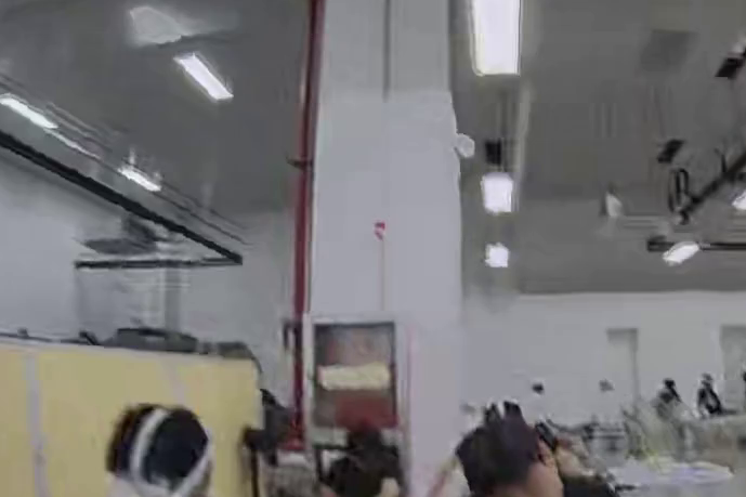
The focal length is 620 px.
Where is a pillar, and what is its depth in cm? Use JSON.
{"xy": [389, 199], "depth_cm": 432.3}
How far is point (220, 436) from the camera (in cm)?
313.3
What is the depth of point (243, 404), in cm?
349.0
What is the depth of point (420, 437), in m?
4.125
